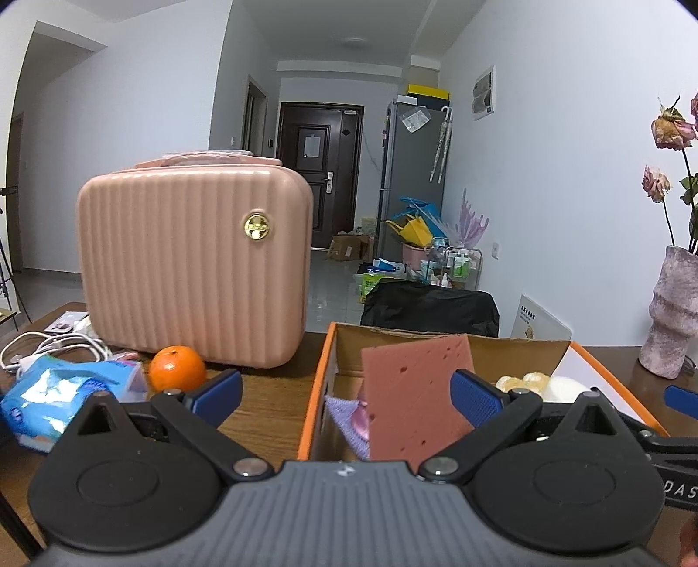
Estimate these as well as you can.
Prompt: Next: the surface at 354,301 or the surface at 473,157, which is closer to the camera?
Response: The surface at 473,157 is nearer.

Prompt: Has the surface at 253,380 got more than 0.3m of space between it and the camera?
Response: Yes

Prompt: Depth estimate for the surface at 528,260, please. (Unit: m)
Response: It's 1.37m away.

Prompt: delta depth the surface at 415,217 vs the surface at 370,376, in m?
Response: 2.34m, approximately.

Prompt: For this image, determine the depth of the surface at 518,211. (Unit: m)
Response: The depth is 1.47m.

